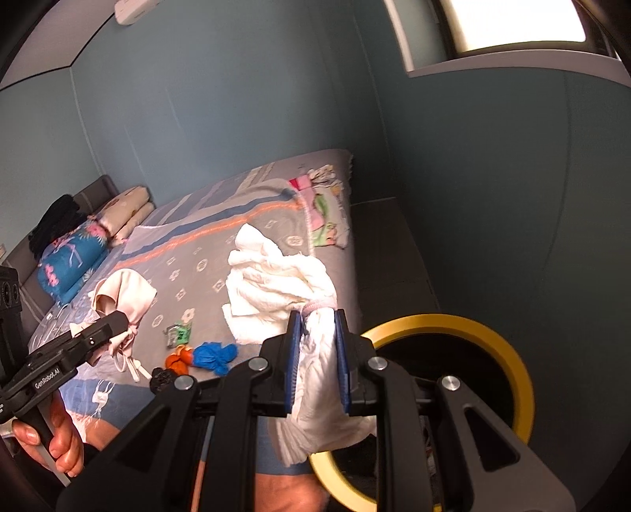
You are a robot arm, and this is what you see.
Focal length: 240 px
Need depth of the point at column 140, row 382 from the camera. 0.398 m
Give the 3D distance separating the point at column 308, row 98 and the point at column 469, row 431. 1.738 m
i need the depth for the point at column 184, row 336 0.479 m
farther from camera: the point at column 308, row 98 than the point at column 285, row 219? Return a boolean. true
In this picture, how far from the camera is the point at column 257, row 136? 1.567 m
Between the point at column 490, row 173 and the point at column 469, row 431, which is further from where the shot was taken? the point at column 490, row 173
